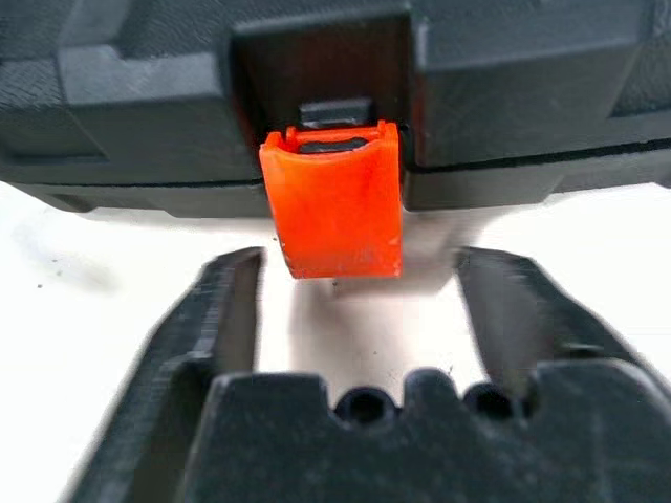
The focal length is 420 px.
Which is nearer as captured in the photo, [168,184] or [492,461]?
[492,461]

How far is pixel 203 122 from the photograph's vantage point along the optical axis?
0.257ft

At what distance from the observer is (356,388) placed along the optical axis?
0.06 m

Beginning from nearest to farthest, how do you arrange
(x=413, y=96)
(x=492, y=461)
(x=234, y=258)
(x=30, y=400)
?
(x=492, y=461), (x=413, y=96), (x=234, y=258), (x=30, y=400)

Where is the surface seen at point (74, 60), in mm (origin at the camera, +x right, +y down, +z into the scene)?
(-48, -35, 76)

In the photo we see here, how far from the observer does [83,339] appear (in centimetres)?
12.4

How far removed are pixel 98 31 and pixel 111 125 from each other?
1.7 centimetres

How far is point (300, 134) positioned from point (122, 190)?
5.9 centimetres

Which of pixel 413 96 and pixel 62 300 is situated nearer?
pixel 413 96

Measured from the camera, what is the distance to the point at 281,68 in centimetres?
7.7

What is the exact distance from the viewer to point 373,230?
90 millimetres

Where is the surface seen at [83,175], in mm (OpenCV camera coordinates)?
(-64, -19, 106)

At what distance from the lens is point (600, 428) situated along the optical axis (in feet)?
0.17

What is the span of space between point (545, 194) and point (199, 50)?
0.09 m

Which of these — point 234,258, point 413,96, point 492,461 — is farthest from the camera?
point 234,258

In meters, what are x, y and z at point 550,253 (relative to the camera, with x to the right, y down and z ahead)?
(0.060, 0.001, 0.113)

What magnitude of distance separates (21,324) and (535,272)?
0.482ft

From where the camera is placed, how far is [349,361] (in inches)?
4.36

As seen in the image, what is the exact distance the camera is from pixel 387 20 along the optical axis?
0.07 m

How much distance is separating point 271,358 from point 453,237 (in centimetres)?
6.2

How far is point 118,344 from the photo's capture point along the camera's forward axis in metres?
0.12

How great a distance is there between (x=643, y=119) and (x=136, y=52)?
95mm
